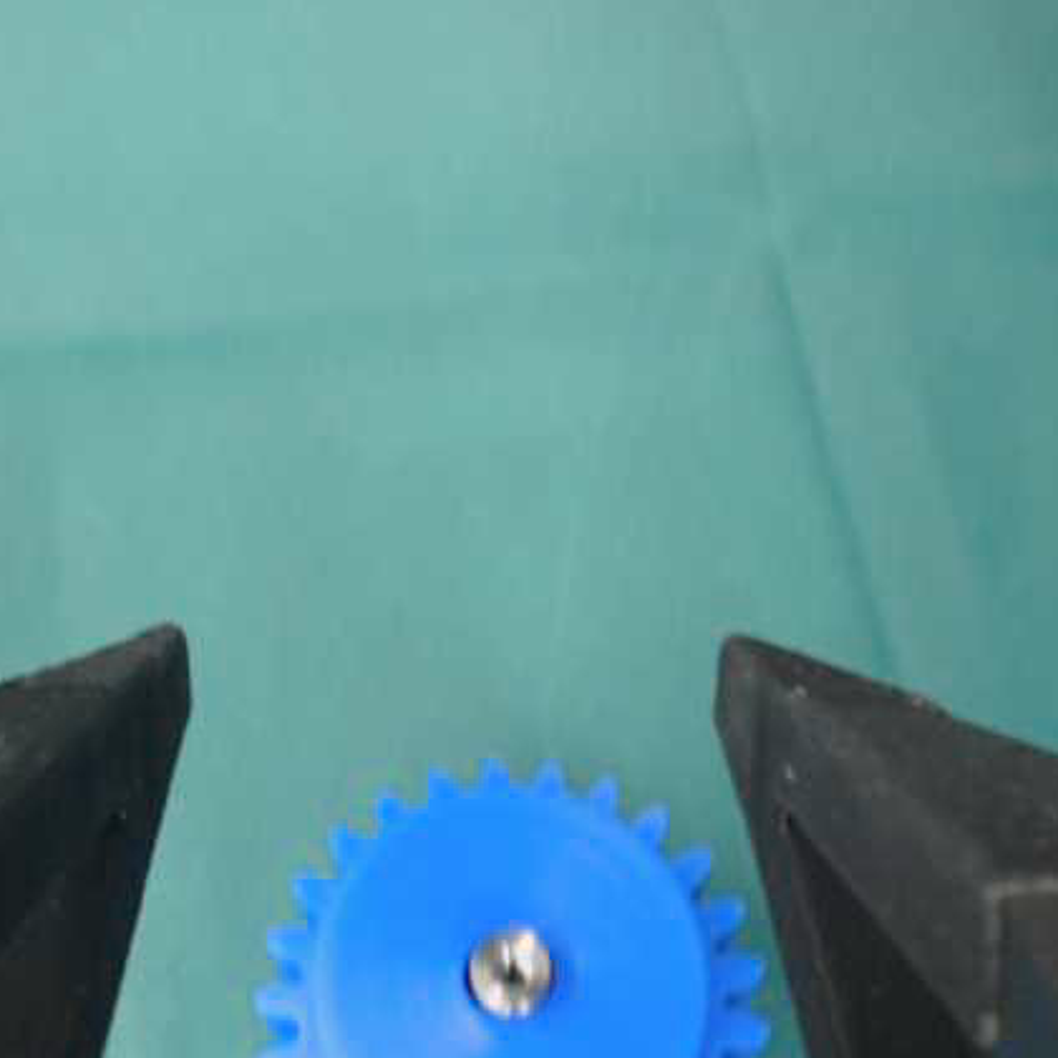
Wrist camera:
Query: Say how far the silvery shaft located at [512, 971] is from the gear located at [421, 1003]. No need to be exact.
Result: Around 14 millimetres
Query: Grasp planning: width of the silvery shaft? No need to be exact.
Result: Around 13 millimetres
